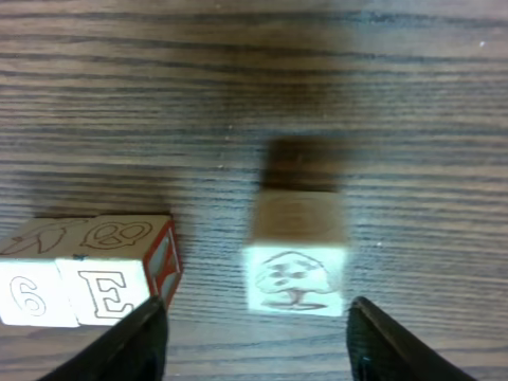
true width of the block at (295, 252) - 30mm
